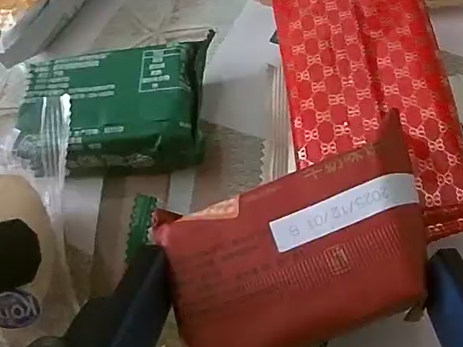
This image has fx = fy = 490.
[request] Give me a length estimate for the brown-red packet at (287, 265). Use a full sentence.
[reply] The true length of the brown-red packet at (287, 265), not its pixel size, is 6.2 centimetres.
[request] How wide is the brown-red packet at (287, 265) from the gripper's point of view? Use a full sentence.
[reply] The width across the brown-red packet at (287, 265) works out to 4.0 centimetres.
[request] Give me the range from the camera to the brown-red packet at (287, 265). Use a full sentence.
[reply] Seen from the camera, the brown-red packet at (287, 265) lies at a depth of 10.9 centimetres.
